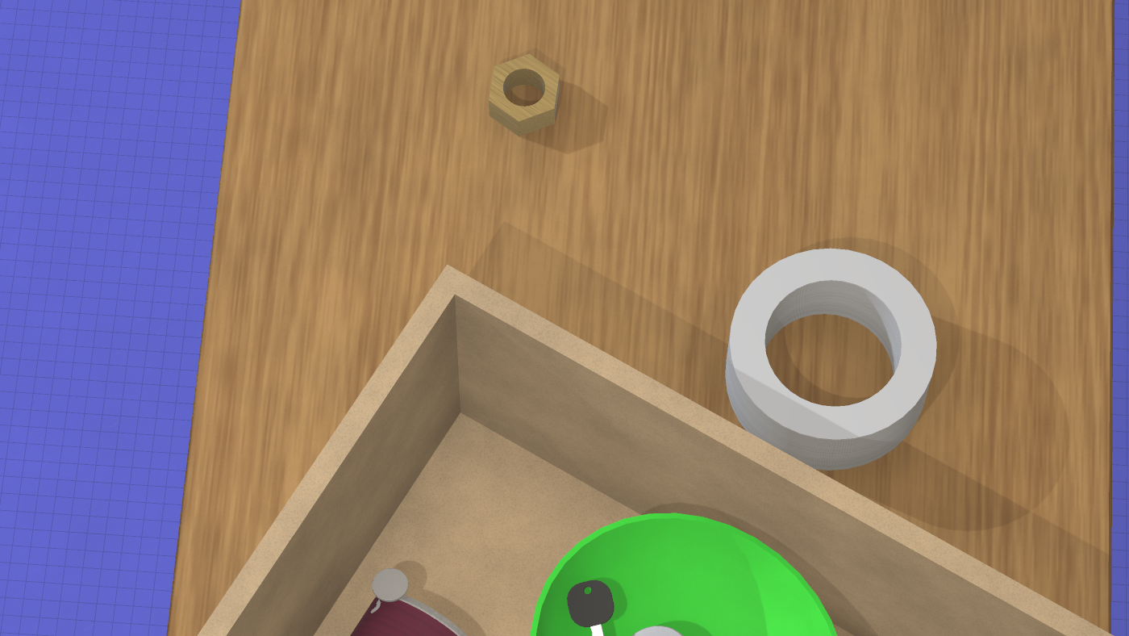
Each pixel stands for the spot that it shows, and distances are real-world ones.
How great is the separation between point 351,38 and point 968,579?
1.770ft

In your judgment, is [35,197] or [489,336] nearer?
[489,336]

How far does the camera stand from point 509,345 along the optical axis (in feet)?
6.011

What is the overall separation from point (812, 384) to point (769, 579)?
18.0 cm

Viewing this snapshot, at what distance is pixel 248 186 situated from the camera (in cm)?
202.4

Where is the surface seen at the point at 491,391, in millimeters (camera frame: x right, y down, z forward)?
(-40, 40, 1909)

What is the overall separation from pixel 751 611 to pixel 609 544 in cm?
8.8

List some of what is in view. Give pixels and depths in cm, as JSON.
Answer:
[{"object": "coin", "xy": [389, 585], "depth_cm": 186.0}]

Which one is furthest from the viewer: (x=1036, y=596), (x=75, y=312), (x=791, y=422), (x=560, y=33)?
(x=75, y=312)

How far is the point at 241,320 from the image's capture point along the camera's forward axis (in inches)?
78.38

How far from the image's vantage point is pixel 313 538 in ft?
5.911

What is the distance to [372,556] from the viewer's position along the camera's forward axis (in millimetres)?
1933

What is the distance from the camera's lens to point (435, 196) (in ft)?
6.636

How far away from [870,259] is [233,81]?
0.393 m

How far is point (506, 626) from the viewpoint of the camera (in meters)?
1.917

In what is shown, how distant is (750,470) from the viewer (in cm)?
179.3

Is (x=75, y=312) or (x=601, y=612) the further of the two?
(x=75, y=312)

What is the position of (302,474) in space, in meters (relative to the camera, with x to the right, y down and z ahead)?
(-0.147, 0.088, 1.954)
